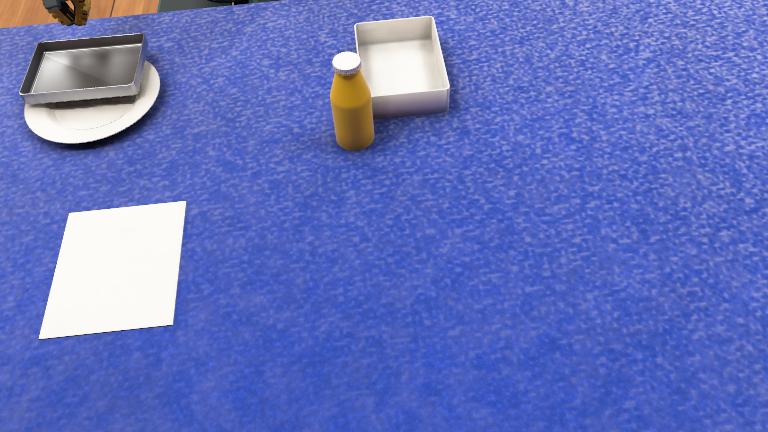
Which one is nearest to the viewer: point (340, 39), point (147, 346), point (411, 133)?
point (147, 346)

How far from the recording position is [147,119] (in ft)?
4.211

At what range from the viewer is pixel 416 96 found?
1.214 m

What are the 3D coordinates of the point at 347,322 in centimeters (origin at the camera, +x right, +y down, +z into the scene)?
(-5.4, 15.8, 99.6)

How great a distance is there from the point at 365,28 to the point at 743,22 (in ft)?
2.547

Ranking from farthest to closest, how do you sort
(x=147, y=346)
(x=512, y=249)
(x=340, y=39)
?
(x=340, y=39) > (x=512, y=249) > (x=147, y=346)

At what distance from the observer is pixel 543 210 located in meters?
1.106

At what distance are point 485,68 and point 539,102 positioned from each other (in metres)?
0.137

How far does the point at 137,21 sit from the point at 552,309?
108.8 cm

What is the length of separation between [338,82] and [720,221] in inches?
25.84

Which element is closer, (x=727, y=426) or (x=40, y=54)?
(x=727, y=426)

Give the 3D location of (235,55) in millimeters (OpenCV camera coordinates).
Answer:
(-308, -333, 1388)

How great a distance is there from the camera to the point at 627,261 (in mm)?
1038

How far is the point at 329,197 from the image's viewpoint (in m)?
1.144

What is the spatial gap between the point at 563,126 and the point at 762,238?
37.3 centimetres

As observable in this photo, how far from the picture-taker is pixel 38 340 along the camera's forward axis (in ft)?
3.288

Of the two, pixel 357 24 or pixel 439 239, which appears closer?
pixel 439 239

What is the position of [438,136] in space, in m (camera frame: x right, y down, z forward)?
(0.099, -0.145, 1.220)

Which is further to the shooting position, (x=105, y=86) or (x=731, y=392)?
(x=105, y=86)

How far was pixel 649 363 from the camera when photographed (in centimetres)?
93.5

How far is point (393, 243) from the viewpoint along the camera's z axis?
108.0 centimetres

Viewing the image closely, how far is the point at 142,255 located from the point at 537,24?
35.78 inches

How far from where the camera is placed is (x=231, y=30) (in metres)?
1.440
